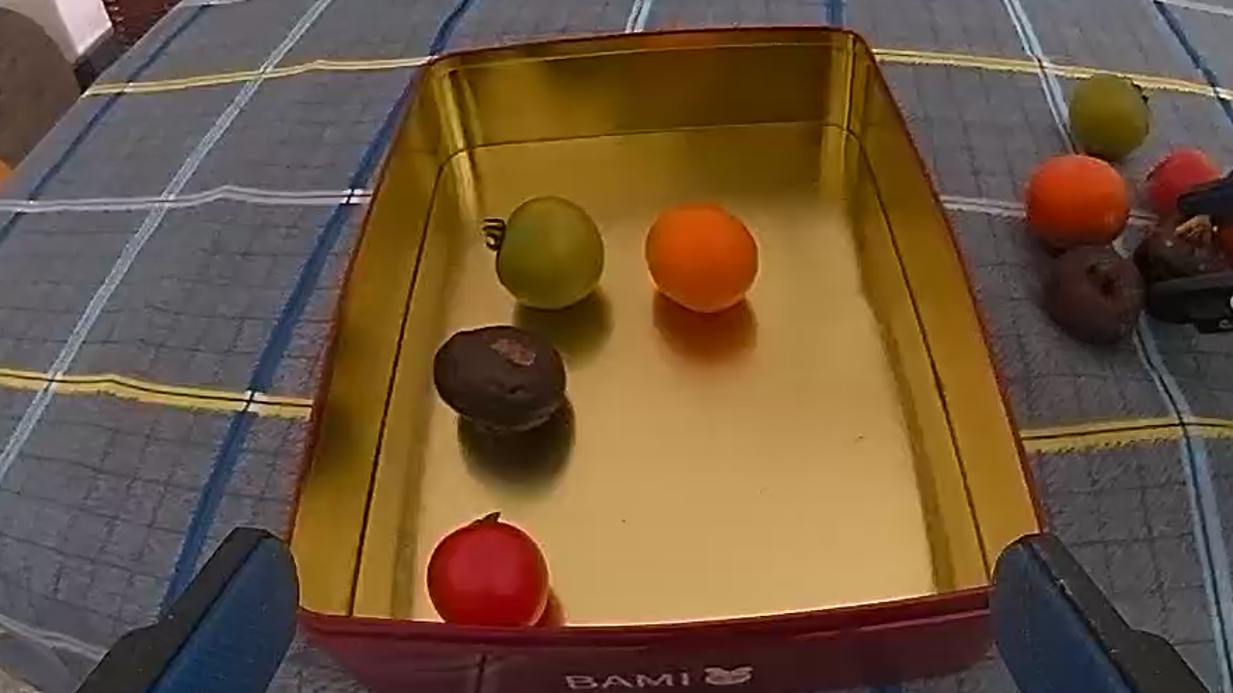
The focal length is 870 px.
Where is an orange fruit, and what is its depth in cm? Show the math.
Position in the image: (703, 260)
Opposite edges: (645, 258), (756, 258)
Size in the image = 756 − 645 = 111 px
Actual size ≈ 3.6 cm
Distance from the camera = focal length × actual size / size in the image = 870 × 3.6 / 111 = 28.2 cm
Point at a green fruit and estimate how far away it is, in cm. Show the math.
Position in the image: (547, 247)
Opposite edges: (498, 279), (598, 228)
Size in the image = √((598 − 498)² + (279 − 228)²) = 112 px
Actual size ≈ 3.7 cm
Distance from the camera = focal length × actual size / size in the image = 870 × 3.7 / 112 = 28.7 cm
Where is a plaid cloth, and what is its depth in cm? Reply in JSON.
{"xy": [87, 393], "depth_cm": 28.4}
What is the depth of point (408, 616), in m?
0.22
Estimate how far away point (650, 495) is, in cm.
24.6
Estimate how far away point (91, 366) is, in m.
0.29
